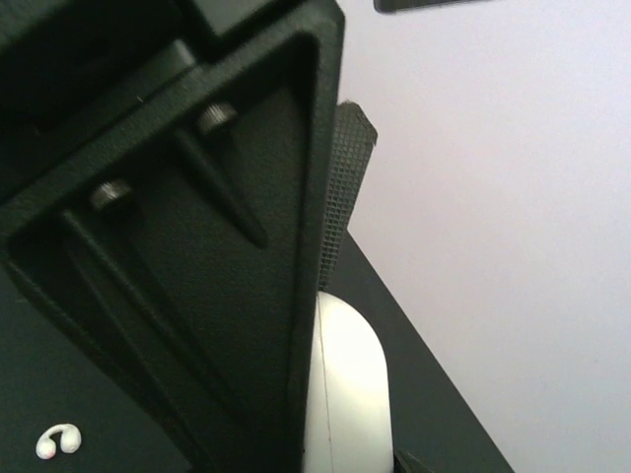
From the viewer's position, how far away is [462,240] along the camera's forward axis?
0.675 m

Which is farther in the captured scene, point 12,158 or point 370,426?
point 370,426

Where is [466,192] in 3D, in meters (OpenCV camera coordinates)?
(0.229, -0.067, 0.659)

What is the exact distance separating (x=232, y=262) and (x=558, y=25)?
2.114 feet

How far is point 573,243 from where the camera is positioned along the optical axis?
58.8cm

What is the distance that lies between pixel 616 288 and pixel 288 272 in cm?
63.6

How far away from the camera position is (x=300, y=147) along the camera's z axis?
0.070m

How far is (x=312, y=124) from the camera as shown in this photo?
66mm

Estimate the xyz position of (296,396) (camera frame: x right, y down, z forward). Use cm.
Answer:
(-0.4, 3.0, 7.9)

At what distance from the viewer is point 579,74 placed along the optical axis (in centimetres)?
55.4

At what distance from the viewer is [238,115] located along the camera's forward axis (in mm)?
68

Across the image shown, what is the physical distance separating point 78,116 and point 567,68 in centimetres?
64.5

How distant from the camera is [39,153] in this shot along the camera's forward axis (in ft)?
0.204

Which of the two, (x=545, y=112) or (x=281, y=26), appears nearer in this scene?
(x=281, y=26)

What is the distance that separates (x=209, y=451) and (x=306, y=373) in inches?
1.00

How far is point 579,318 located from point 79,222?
26.65 inches

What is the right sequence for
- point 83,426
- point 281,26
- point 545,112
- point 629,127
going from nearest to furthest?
point 281,26 < point 83,426 < point 629,127 < point 545,112

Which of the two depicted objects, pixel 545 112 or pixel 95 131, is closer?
pixel 95 131

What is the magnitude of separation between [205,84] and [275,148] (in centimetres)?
1.5

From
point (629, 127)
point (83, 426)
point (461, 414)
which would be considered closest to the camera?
point (83, 426)

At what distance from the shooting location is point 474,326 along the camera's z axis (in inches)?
27.00

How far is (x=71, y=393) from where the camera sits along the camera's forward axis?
0.327 m

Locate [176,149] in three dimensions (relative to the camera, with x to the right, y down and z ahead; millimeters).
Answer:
(-22, -14, 66)
